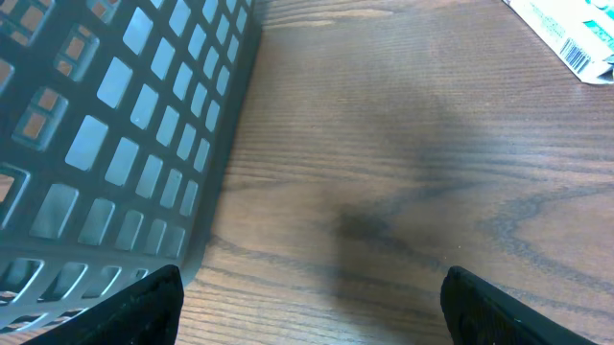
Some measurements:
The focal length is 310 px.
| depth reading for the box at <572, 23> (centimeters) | 22.5 |
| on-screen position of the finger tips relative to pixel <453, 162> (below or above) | below |
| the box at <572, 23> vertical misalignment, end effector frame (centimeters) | up 7.1 |
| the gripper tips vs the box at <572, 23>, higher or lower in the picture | lower |
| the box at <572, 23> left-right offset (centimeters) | right 19.3 |
